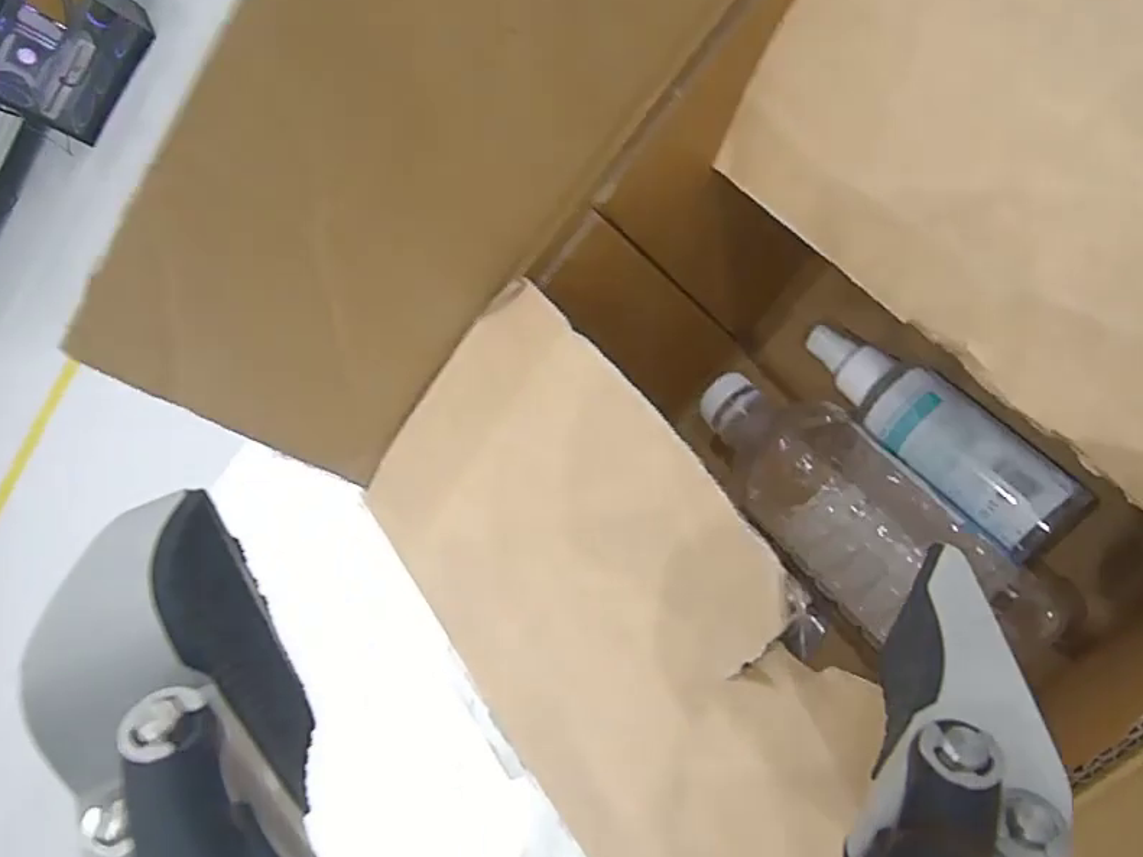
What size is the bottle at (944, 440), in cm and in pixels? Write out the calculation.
True size: about 14.8 cm
Edges: (811, 333), (1059, 532)
Size in pixels = sqrt((1059 - 811)^2 + (532 - 333)^2) = 318 px
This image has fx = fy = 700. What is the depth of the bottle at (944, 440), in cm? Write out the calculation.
Depth = focal length * true size / size in pixels = 700 * 14.8 / 318 = 32.6 cm
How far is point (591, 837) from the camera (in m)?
0.247
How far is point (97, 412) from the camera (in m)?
2.110
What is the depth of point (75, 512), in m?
2.106
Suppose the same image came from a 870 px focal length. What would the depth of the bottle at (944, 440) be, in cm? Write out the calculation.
Depth = focal length * true size / size in pixels = 870 * 14.8 / 318 = 40.5 cm
